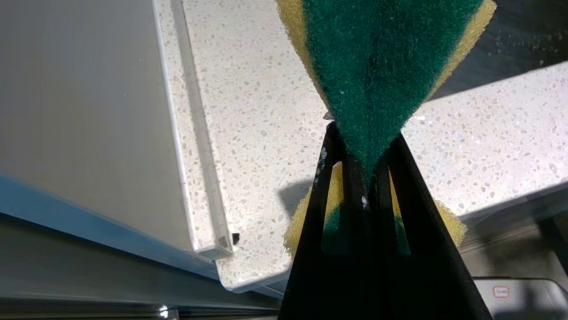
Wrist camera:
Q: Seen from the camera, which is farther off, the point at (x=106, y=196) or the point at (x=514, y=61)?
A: point at (x=514, y=61)
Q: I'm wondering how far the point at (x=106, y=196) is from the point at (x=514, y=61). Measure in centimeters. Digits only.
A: 61.1
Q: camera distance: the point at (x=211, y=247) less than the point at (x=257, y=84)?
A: yes
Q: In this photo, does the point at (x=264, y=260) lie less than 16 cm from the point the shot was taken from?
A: no
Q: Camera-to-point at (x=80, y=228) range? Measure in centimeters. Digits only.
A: 16.5
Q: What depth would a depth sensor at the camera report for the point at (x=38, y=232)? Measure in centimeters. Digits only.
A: 16.7
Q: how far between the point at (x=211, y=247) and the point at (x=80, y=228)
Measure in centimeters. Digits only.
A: 10.9
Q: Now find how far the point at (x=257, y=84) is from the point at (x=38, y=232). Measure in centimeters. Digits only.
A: 21.1
